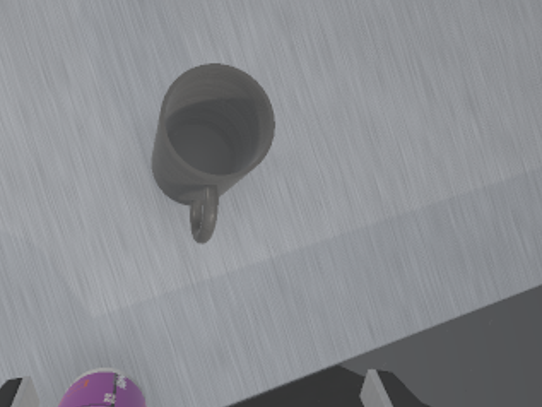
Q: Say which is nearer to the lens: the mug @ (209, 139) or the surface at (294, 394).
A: mug @ (209, 139)
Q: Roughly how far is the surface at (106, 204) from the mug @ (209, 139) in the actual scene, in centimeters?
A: 10
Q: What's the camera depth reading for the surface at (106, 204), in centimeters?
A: 33
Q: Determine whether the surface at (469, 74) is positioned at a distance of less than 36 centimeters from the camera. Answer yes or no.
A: No
